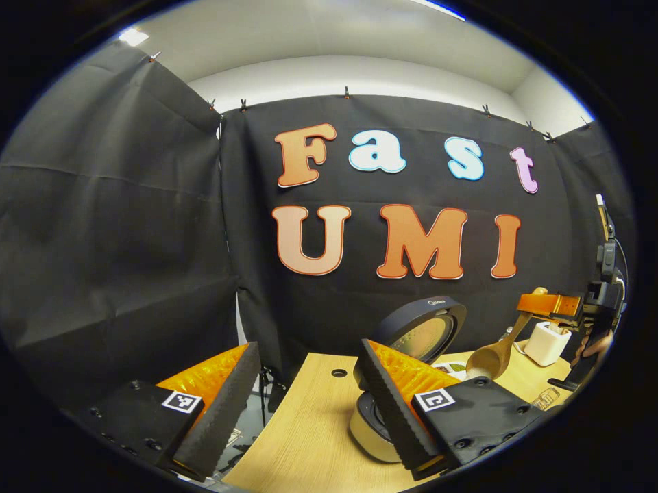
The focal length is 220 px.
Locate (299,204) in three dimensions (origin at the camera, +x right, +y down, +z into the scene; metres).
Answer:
(-0.119, -0.200, 0.891)

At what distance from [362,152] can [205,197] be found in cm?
69.5

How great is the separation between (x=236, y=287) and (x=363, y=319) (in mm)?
607

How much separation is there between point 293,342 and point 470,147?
1.39 meters

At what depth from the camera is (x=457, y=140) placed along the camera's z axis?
77.0 centimetres

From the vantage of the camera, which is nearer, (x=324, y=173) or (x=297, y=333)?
(x=324, y=173)

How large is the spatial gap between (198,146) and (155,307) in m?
0.74

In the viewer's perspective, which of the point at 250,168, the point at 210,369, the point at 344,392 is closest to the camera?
the point at 210,369

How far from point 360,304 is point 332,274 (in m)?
0.19

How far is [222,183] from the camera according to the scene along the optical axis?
0.91 metres

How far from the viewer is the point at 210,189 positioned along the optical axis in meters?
0.83

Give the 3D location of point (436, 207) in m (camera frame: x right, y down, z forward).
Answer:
(0.436, -0.179, 0.799)

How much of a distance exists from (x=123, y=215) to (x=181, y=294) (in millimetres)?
358

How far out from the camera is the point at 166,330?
0.49m

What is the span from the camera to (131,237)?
1.341 feet

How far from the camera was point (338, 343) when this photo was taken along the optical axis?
91.1 cm

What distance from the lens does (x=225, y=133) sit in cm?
89.5

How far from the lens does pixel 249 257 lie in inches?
37.94

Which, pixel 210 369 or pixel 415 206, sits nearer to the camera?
pixel 210 369

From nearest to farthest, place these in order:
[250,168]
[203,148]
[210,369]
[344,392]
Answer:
[210,369] < [344,392] < [203,148] < [250,168]

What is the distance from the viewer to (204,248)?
76.9cm

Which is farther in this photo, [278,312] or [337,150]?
[278,312]

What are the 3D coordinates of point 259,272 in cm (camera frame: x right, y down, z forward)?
(-32.5, 13.7, 98.3)
